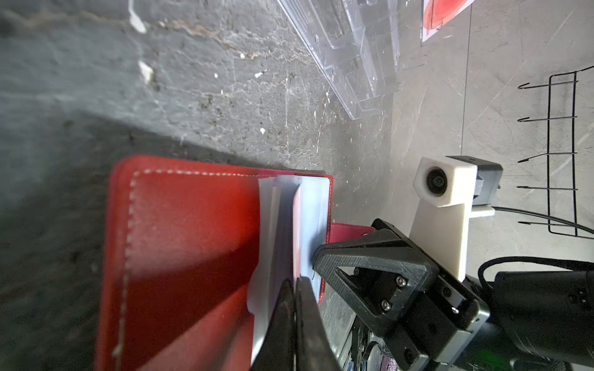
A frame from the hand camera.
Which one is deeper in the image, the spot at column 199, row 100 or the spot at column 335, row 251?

The spot at column 335, row 251

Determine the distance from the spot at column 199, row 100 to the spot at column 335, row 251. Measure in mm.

123 millimeters

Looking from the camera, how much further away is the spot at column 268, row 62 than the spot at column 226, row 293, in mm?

24 millimeters

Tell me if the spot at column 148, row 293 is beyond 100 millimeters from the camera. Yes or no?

No

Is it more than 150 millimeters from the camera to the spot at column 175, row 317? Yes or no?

No

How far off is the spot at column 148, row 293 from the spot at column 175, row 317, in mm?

14 millimeters

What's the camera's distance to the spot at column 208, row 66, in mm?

80 millimeters

